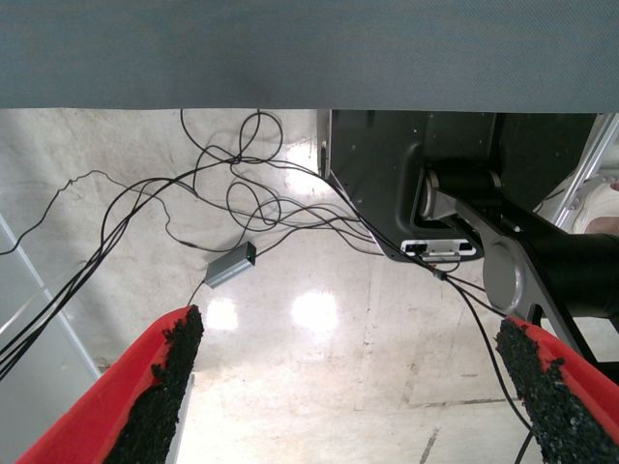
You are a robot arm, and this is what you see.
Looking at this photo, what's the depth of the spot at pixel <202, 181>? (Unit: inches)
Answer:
Roughly 49.7 inches.
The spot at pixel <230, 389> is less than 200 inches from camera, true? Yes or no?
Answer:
Yes
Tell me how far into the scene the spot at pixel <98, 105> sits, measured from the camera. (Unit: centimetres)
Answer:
20.2 centimetres, roughly.
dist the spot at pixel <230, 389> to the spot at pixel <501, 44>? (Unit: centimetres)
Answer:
Just about 227.4 centimetres.
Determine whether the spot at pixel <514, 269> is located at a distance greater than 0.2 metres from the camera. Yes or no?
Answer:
Yes
